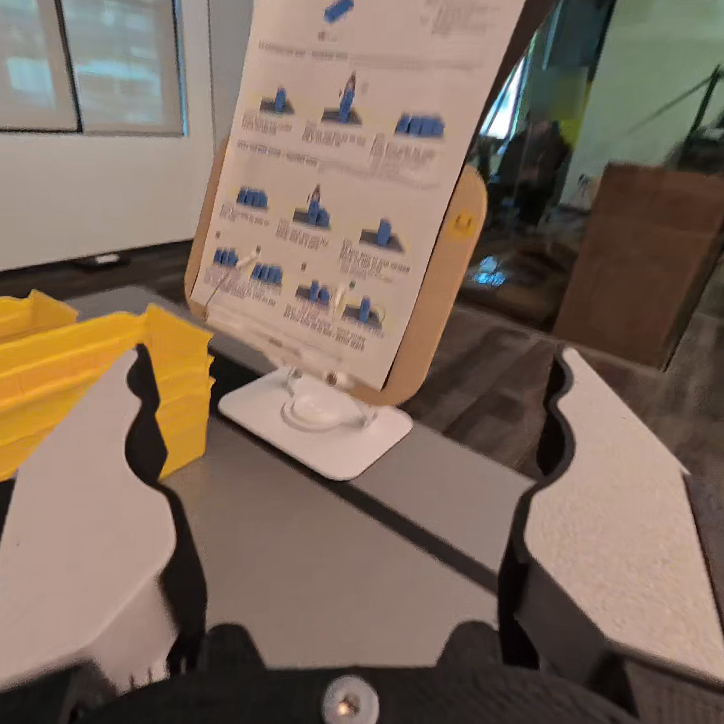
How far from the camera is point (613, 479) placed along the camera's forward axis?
3.25 inches

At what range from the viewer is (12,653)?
0.057 meters

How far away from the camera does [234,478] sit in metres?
0.522

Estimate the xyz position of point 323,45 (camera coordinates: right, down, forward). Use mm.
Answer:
(-39, -314, 487)

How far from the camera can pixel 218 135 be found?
11.415ft

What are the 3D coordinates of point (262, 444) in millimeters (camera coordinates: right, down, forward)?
(-122, 102, 580)

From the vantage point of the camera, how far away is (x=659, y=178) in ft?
7.369

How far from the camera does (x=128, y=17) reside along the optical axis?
2.858 meters

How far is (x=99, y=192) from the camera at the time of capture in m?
2.986

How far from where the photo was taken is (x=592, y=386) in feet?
0.351

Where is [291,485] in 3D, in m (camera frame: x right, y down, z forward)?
(-0.078, 0.137, 0.523)

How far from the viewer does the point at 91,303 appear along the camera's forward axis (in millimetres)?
871
